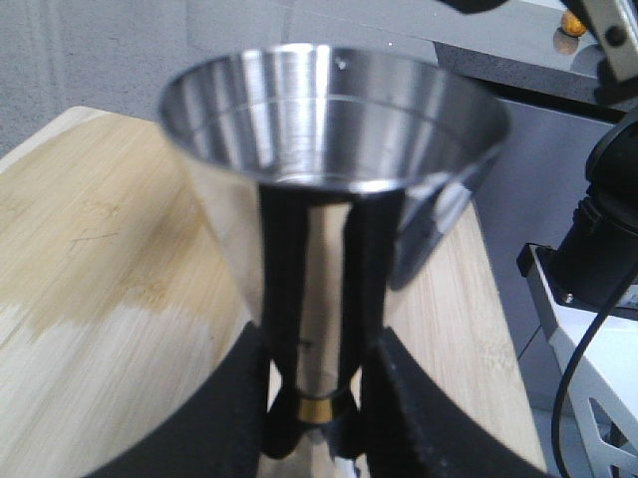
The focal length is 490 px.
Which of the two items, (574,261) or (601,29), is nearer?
(601,29)

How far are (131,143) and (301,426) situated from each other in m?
0.257

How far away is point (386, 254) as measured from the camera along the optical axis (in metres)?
0.074

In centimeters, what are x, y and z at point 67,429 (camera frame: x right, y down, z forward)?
(-8.3, 6.9, 16.2)

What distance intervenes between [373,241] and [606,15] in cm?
8.3

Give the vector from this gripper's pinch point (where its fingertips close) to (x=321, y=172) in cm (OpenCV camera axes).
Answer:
(0.1, -4.5, 1.0)

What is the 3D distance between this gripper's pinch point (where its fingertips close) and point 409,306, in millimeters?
129

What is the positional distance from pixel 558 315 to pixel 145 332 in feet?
1.240

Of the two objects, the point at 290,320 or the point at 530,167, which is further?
the point at 530,167

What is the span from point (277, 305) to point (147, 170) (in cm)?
23.4

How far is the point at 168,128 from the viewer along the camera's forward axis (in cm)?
8.8

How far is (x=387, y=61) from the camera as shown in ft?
0.387

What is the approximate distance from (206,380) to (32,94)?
0.373 meters

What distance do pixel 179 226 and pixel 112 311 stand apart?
0.063m

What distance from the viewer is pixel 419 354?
215 millimetres

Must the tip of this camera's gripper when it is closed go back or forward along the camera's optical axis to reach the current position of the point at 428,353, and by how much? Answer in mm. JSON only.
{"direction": "forward", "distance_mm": 100}

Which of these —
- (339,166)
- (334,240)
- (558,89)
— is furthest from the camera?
(558,89)

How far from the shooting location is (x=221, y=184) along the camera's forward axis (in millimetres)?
71

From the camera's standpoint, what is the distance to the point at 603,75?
0.117m

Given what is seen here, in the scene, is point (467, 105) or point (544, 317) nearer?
point (467, 105)

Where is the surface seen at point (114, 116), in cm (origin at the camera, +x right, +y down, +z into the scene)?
(-14.0, -7.0, 33.6)

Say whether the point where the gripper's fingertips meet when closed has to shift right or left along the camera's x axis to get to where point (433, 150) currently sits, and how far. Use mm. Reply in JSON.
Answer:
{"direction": "right", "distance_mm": 27}

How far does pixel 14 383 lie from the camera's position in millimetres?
171

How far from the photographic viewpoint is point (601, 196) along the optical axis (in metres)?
0.420

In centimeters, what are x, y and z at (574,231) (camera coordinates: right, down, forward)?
(22.9, 1.1, 44.6)

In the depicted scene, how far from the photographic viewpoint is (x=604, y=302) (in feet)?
1.438

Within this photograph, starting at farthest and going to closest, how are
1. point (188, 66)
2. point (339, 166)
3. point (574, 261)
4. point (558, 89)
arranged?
point (558, 89), point (188, 66), point (574, 261), point (339, 166)
